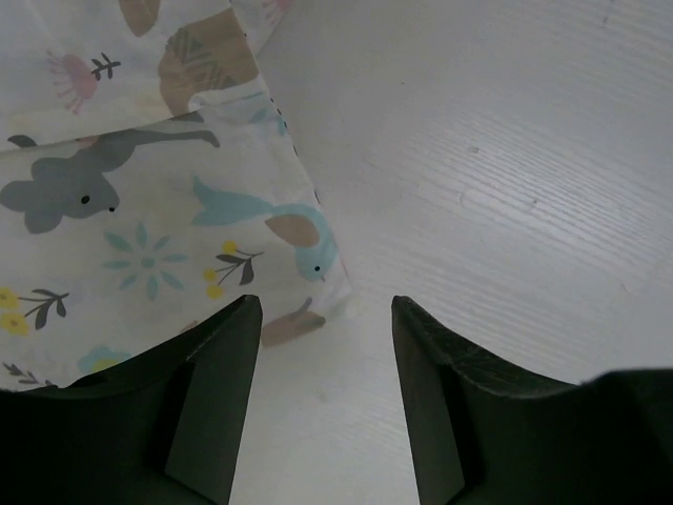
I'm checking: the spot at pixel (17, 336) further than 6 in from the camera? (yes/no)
yes
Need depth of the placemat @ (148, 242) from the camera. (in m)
about 0.21 m
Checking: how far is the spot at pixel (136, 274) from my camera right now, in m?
about 0.21 m
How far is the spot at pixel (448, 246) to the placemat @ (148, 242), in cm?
about 15 cm
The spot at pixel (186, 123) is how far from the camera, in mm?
about 182 mm
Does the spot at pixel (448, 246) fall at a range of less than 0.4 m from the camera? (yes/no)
yes
